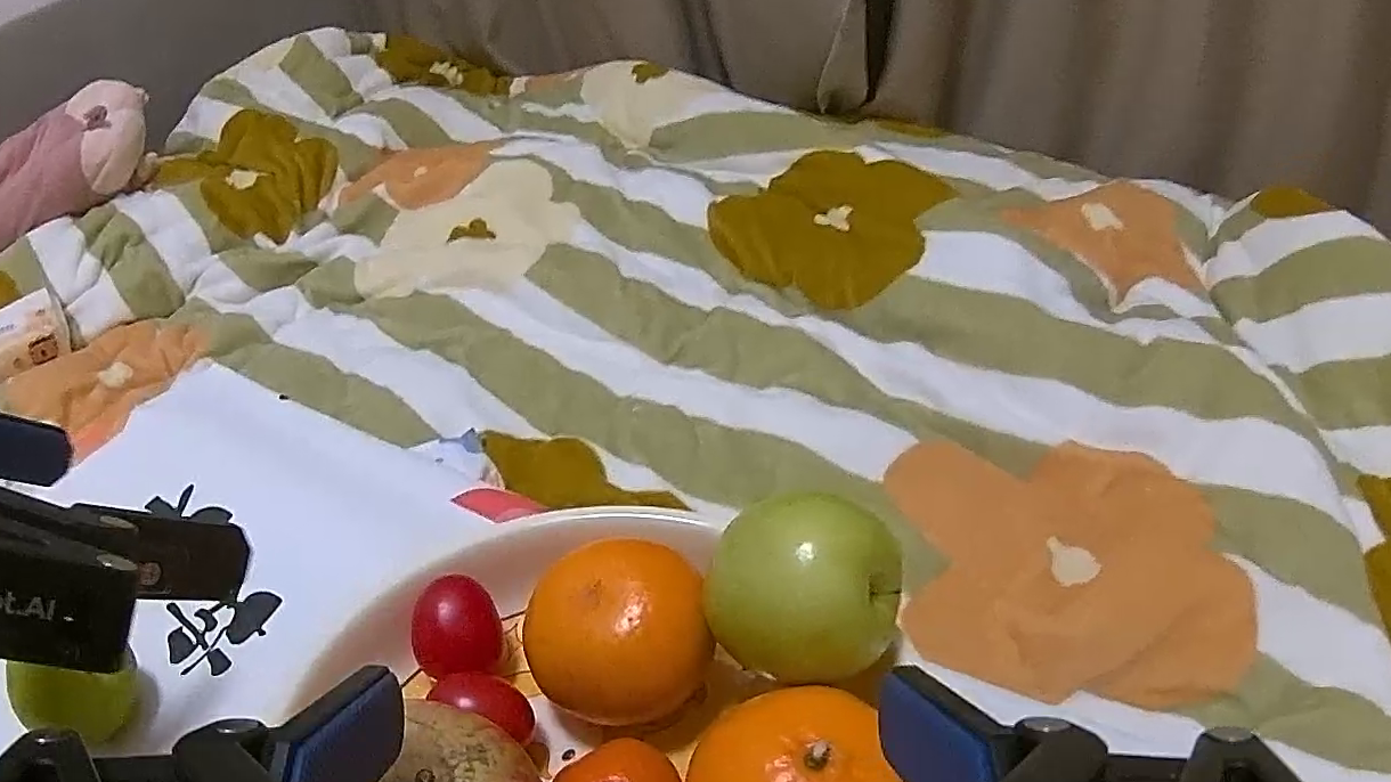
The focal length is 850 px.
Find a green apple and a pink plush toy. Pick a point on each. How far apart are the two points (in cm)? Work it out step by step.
Green apple: at (802, 591), depth ≈ 21.7 cm
Pink plush toy: at (80, 153), depth ≈ 89.7 cm
Offset in the image plane ≈ 90.5 cm
Depth offset = 89.7 − 21.7 = 68.0 cm
Straight-line distance = √(offset in the image plane² + depth offset²) = √(90.5² + 68.0²) = 113.2 cm
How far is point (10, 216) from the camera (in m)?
0.885
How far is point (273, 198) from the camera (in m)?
1.029
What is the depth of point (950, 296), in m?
0.687
